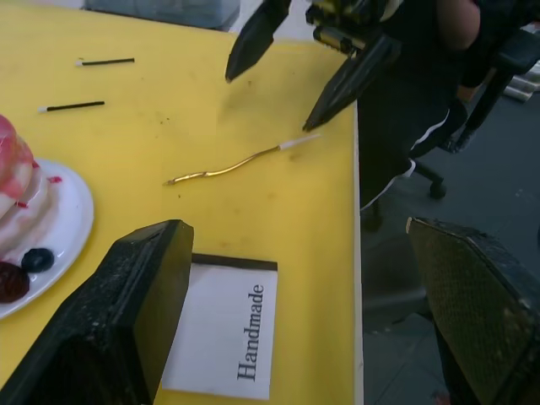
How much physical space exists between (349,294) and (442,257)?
11.9 centimetres

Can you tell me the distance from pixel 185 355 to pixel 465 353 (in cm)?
12.9

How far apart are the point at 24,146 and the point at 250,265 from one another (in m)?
0.140

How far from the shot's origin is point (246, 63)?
0.835ft

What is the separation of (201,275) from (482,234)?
147mm

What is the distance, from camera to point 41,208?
0.602 ft

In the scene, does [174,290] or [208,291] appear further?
[208,291]

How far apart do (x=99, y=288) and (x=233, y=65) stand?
219 millimetres

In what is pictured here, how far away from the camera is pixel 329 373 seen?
16.6 cm

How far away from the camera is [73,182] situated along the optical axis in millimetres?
214

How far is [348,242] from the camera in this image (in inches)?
8.66

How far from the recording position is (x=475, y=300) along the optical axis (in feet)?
0.226

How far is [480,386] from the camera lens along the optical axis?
67mm

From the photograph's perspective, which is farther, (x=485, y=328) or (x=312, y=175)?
(x=312, y=175)

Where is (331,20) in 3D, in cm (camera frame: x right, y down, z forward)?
(4.5, -13.3, 24.3)

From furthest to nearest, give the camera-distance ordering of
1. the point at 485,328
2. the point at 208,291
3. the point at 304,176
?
1. the point at 304,176
2. the point at 208,291
3. the point at 485,328

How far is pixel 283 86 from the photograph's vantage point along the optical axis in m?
0.336

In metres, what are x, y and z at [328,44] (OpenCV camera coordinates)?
(0.046, -0.123, 0.258)

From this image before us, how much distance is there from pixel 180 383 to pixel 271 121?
0.215 metres

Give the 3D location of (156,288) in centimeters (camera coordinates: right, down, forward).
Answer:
(-2.2, 1.7, 6.6)

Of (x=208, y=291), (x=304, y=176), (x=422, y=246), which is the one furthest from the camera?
(x=304, y=176)

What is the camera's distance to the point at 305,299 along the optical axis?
0.626 feet
